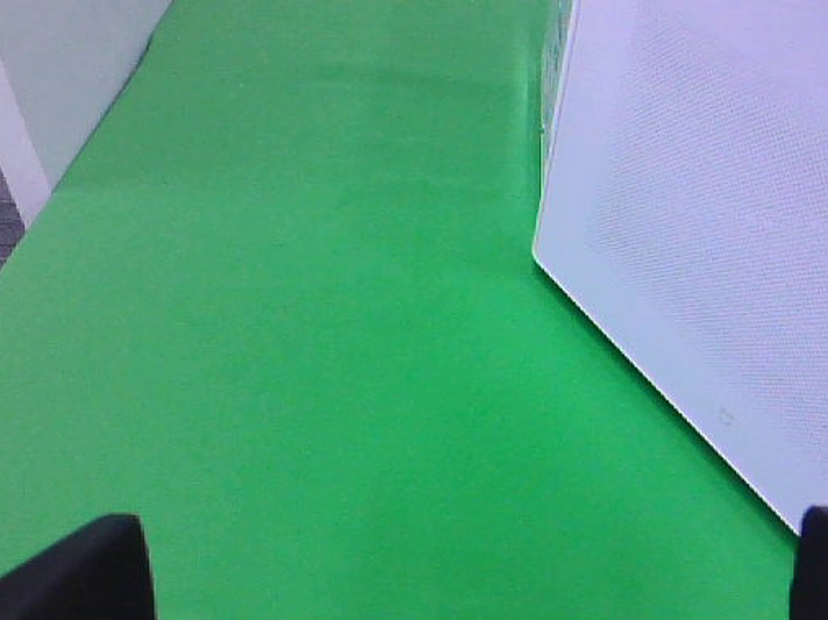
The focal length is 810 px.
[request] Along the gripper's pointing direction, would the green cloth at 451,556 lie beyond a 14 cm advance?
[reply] Yes
